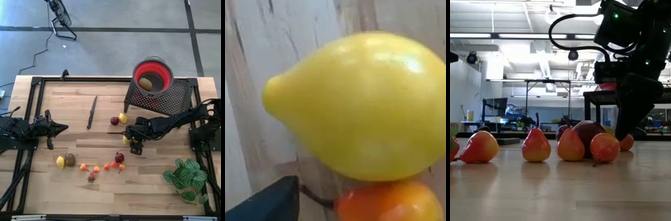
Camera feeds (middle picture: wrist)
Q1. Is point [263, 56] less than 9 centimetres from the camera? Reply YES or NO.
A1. NO.

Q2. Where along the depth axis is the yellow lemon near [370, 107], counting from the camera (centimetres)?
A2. Its depth is about 9.8 centimetres.

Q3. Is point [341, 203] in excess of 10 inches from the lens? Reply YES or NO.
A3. NO.

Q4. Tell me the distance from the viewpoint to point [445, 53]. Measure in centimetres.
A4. Looks like 13.4 centimetres.

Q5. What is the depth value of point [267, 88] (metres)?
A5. Around 0.113 metres.

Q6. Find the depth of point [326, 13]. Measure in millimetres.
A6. The camera is 135 millimetres from point [326, 13].

